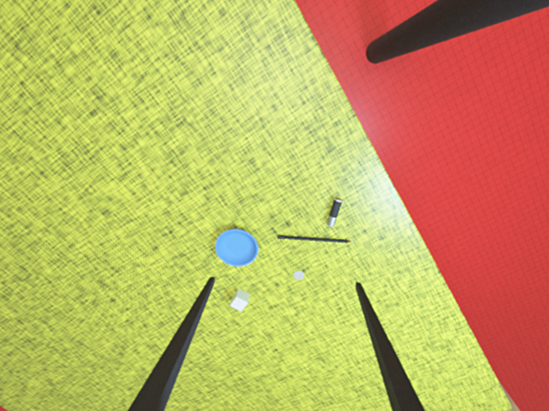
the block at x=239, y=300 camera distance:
529 mm.
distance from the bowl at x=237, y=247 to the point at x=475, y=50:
1307 mm.
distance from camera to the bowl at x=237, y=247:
511 mm.
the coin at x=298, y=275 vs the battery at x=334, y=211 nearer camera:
The battery.
